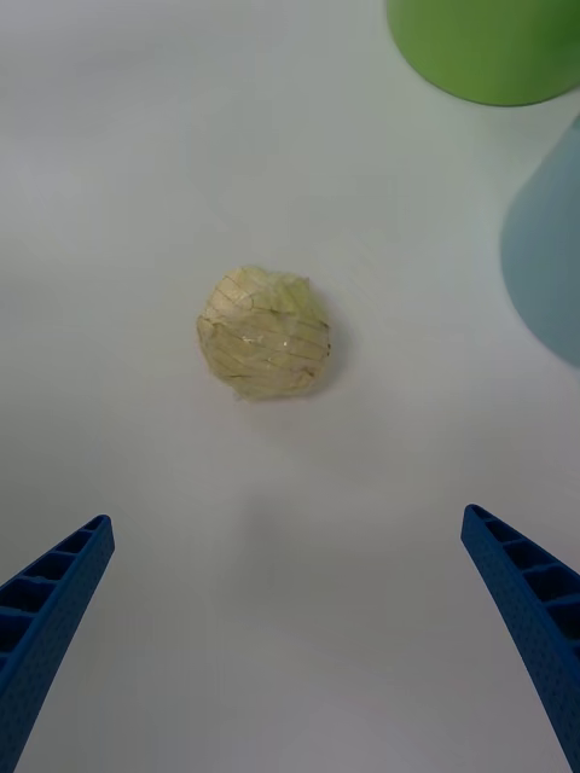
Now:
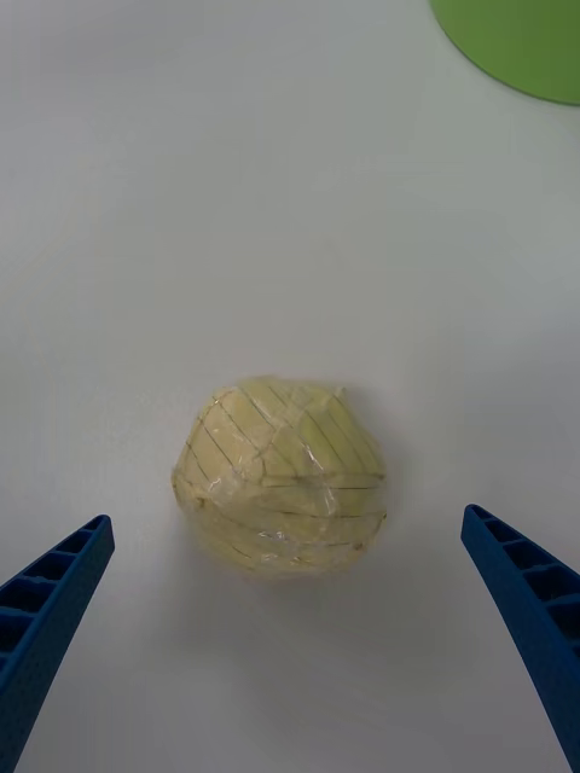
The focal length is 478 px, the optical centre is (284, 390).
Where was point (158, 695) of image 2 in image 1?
[177, 483]
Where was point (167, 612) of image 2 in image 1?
[185, 431]
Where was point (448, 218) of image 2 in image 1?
[394, 180]
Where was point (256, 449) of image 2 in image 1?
[248, 294]
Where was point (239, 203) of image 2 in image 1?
[248, 165]
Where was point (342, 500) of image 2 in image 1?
[298, 329]
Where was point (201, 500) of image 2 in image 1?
[214, 325]
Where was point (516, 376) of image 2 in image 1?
[432, 288]
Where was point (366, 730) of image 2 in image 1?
[314, 511]
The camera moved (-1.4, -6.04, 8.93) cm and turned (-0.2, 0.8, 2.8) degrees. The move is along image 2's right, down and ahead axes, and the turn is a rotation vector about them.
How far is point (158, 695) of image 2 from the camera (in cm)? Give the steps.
Match in image 1: (177, 483)
Lens distortion: too large to triangulate
Depth ~ 17.6 cm
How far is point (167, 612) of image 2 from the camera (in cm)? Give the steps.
Match in image 1: (185, 431)
Lens distortion: small
With the camera's turn undone = (185, 431) rotated by (0.2, -0.8, -2.8) degrees = (180, 434)
Shift in y = 434 - 612 = -178 px
Pixels from centre = 434 - 390 = 44 px
Depth = (focal length * move down - pixels from centre * move ahead) / shift = (478 * (-6.04) - 44 * 8.93) / (-178) = (-2887.12 - 392.92) / (-178) = -3280.04 / (-178) = 18.4 cm
